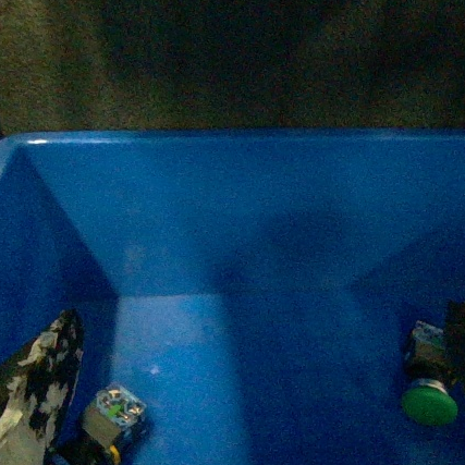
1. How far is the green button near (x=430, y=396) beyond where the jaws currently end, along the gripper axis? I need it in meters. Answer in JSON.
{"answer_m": 0.131}
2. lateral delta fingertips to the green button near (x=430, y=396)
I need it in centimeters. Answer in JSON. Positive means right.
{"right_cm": 13.5}
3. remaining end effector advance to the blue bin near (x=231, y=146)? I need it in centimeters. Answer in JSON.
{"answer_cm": 24.0}
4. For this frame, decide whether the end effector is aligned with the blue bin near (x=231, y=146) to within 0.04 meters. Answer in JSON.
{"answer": false}
